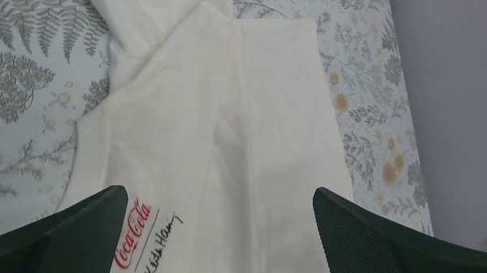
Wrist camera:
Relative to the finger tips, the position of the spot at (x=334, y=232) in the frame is lower.
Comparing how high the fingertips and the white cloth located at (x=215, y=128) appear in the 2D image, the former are lower.
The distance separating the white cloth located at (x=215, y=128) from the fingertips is 22.4 centimetres.
